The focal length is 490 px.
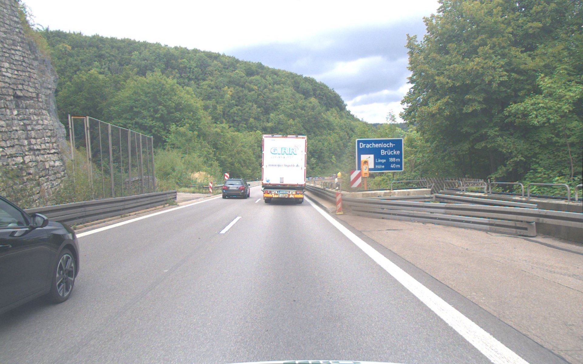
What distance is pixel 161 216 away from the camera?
18.9 meters

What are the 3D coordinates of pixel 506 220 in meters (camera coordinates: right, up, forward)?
(5.64, -1.05, 13.13)

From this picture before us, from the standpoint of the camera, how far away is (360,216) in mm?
19971

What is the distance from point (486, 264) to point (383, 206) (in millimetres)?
10357

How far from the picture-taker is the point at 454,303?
6.05 meters

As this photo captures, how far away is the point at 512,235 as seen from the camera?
12542 millimetres

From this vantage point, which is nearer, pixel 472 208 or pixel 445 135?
pixel 472 208

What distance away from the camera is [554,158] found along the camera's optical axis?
2062cm

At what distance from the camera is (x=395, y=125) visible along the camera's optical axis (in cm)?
4115

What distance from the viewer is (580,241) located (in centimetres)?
1095

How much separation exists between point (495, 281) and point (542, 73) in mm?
13866

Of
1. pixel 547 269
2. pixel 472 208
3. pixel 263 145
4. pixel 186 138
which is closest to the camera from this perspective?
pixel 547 269

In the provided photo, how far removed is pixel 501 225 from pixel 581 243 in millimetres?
2714

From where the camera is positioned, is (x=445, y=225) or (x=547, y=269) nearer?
(x=547, y=269)

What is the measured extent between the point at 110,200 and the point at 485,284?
14347mm

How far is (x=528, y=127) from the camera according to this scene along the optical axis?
73.4ft

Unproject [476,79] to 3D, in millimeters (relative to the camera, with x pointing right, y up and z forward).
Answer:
(8771, 4625, 23822)

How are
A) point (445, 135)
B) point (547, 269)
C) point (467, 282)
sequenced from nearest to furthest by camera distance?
point (467, 282) < point (547, 269) < point (445, 135)

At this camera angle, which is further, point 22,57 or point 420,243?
point 22,57

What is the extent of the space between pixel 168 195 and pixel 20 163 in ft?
43.8

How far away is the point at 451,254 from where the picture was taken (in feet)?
32.6

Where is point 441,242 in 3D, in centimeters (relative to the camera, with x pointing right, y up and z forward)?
(350, -146, 1182)

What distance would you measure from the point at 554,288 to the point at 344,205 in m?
16.5
